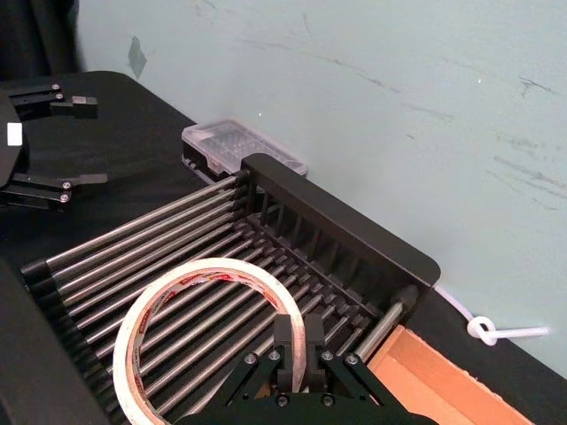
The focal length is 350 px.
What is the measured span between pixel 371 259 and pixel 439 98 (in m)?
0.15

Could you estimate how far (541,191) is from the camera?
0.913 feet

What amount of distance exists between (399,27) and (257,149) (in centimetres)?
22.2

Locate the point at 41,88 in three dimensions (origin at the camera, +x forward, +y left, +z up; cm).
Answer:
(28.9, 20.5, 10.9)

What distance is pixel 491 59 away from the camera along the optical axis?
0.27m

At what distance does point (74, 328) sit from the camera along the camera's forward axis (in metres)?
0.28

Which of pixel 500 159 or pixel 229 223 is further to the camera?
pixel 229 223

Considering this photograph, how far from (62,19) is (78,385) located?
0.99 m

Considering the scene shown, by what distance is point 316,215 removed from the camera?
31.8 cm

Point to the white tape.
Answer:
(205, 323)

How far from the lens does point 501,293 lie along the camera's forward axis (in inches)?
13.23

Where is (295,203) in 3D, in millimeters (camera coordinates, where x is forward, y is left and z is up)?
(331, -9, 14)

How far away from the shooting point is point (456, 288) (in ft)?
1.21

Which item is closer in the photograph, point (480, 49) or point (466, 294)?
point (480, 49)

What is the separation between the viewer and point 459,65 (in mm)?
284

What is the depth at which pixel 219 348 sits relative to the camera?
0.947ft

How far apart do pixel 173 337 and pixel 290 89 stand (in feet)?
1.00

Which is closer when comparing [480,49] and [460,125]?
[480,49]
